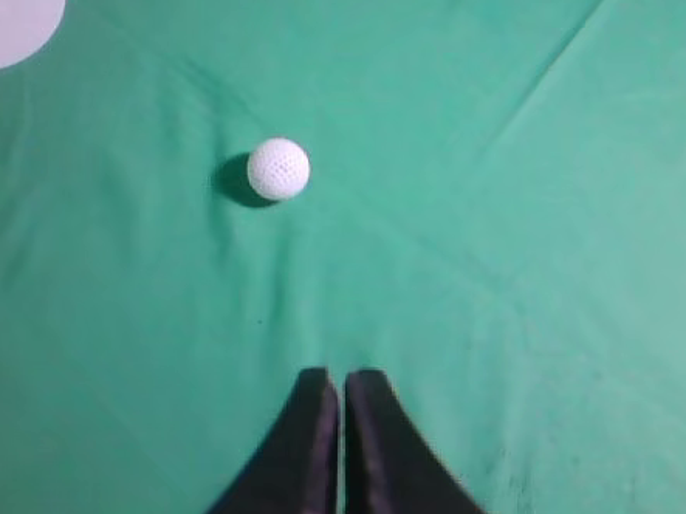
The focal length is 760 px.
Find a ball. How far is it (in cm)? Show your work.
Location: (277, 164)
Edges: (278, 138), (278, 200)
Span in pixels = 200 - 138 = 62 px
Real span ≈ 4.0 cm
Depth = focal length × real span / span in pixels = 760 × 4.0 / 62 = 49.0 cm
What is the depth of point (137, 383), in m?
0.463
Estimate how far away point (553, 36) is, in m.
0.548
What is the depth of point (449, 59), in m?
0.545
